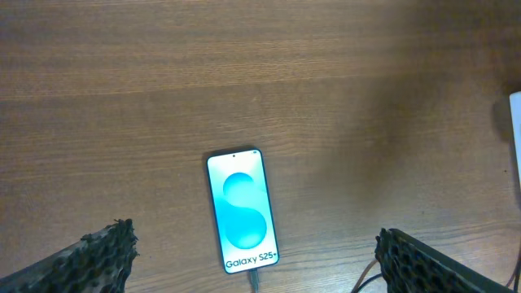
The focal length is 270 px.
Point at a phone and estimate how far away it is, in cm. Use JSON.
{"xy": [236, 168], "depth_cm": 35.2}
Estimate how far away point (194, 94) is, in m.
0.360
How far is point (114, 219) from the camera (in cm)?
33.5
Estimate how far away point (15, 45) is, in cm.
32.9
